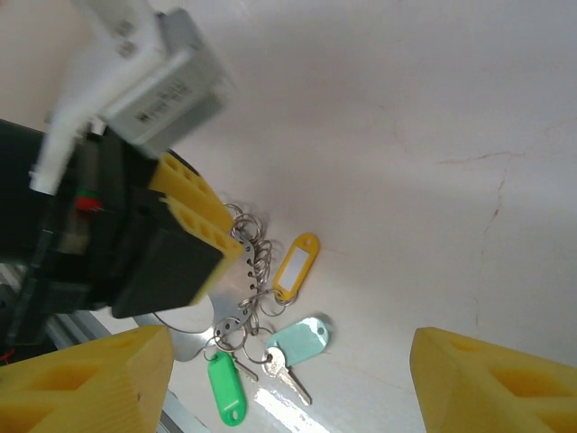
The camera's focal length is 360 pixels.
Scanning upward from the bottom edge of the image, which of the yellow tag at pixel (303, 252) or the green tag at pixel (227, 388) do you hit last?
The yellow tag
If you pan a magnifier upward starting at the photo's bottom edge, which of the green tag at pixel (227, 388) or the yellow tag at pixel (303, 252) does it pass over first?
The green tag
